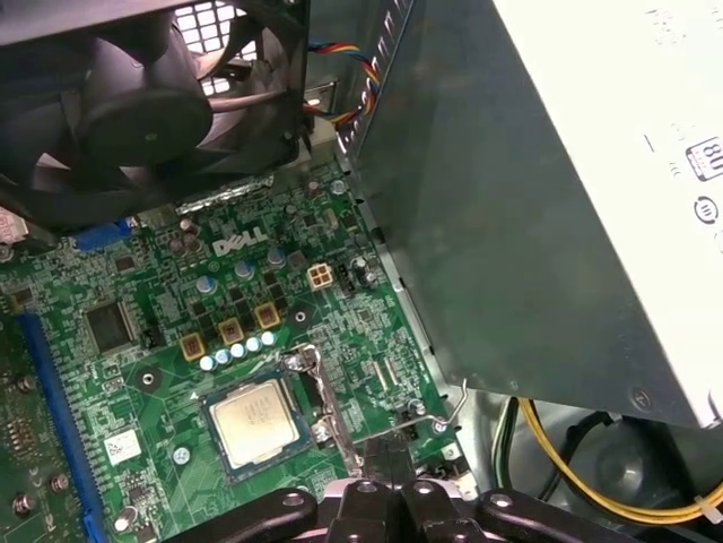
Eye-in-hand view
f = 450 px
Q1. Along the viewing direction, how far away is pixel (146, 310) (centimetres)? Return JSON.
A1. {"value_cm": 21.0}

Q2. How far off is pixel (146, 387) from pixel (379, 104) (centimetres)? Return JSON.
A2. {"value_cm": 16.3}

Q3. Give the depth of pixel (350, 264) relative to the camera. (Unit: centimetres) Return JSON.
A3. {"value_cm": 23.1}

Q4. As seen in the photo, which lies farther from the camera: pixel (146, 387) or pixel (680, 122)? Return JSON.
A4. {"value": "pixel (146, 387)"}

Q5. depth from camera for pixel (219, 485)
(Unit: centimetres) Return JSON.
A5. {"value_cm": 20.2}

Q6. Out of pixel (379, 104) and pixel (137, 28), which one is the farther away? Return JSON.
A6. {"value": "pixel (379, 104)"}

